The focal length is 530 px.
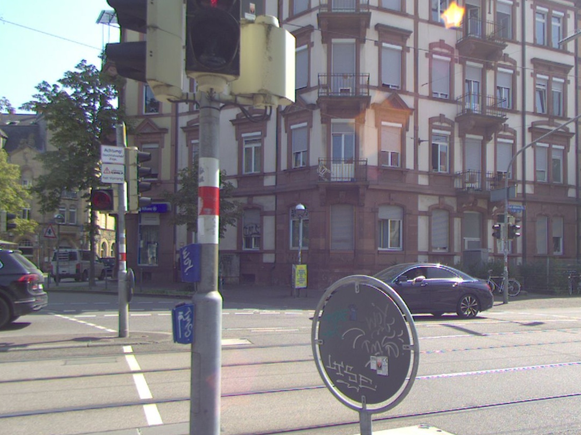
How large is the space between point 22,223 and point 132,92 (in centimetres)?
5279

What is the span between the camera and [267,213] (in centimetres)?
2660

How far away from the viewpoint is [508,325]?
1182cm

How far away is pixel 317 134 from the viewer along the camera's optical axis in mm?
24458

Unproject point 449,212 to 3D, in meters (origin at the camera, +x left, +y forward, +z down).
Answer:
(-7.94, 25.83, -0.23)

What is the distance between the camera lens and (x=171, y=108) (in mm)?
2918

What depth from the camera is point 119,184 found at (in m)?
9.96

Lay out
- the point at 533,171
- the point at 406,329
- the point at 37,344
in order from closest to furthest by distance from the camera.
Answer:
the point at 37,344 → the point at 406,329 → the point at 533,171

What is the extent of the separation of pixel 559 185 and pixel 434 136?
826 centimetres

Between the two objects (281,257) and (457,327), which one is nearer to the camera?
(457,327)

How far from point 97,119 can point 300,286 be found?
540 inches

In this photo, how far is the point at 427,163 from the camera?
1119 inches

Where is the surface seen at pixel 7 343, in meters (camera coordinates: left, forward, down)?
(4.87, 9.49, 2.10)

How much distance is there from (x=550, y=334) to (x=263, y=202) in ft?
58.7

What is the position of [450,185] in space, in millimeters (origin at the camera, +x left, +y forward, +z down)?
(-7990, 25934, -1549)

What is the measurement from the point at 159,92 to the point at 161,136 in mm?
28282

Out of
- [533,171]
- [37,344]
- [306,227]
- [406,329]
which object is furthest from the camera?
[533,171]

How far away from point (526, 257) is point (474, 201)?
432cm

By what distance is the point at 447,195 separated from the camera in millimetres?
25890

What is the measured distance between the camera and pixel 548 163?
28738mm

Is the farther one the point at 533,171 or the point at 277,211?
the point at 533,171

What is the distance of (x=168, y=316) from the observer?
14.3m

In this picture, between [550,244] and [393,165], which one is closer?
[393,165]
